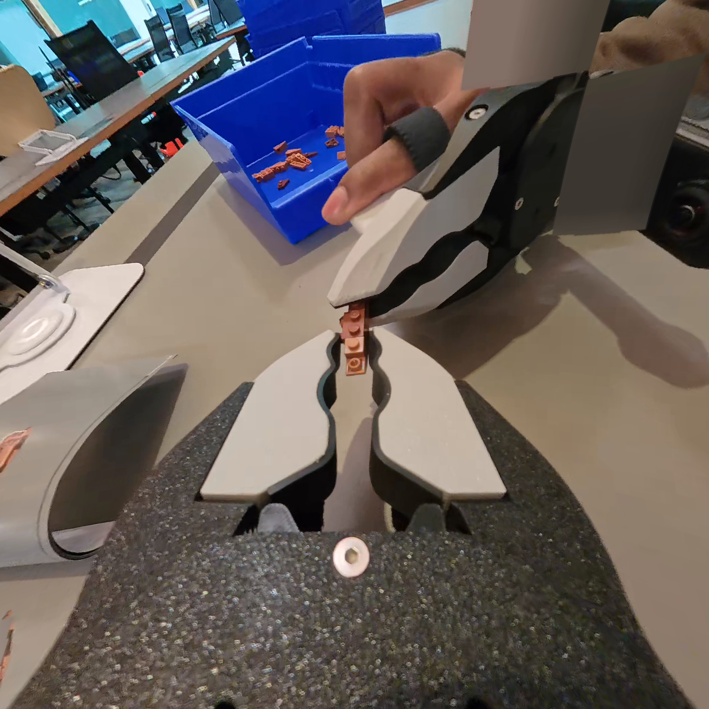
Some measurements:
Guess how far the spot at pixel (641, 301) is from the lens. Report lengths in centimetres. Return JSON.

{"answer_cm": 18.5}

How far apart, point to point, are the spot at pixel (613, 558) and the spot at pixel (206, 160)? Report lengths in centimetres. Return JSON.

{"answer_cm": 72.4}

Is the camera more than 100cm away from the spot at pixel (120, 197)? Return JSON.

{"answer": true}

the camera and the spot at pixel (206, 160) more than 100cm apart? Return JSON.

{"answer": false}

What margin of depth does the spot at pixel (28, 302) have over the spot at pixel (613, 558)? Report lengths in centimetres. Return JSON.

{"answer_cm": 27.2}

